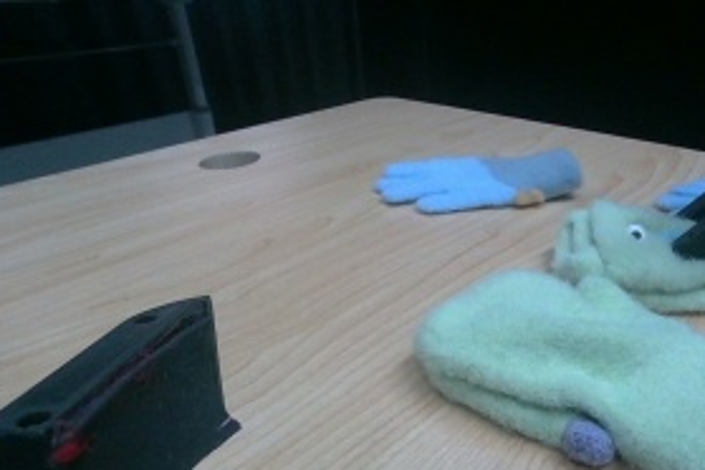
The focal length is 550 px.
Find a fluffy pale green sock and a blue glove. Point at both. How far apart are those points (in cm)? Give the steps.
Fluffy pale green sock: at (547, 352), depth ~ 18.2 cm
Blue glove: at (451, 183), depth ~ 35.8 cm
Offset across the image ~ 9.8 cm
Depth offset = 35.8 - 18.2 = 17.6 cm
Distance = sqrt(offset across the image**2 + depth offset**2) = sqrt(9.8**2 + 17.6**2) = 20.1 cm
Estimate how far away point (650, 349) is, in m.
0.180
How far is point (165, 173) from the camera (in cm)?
43.2
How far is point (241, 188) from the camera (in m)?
0.395
